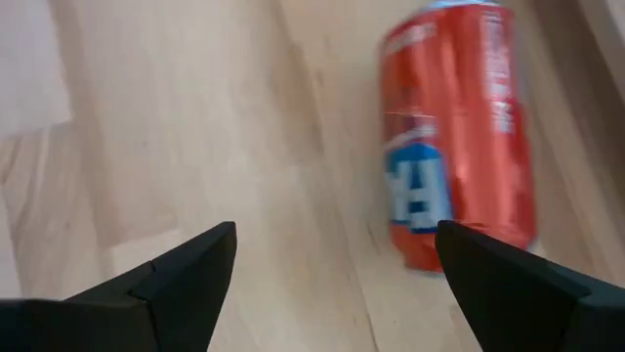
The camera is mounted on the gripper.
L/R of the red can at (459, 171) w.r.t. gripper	right
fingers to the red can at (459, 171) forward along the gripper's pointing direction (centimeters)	2.7
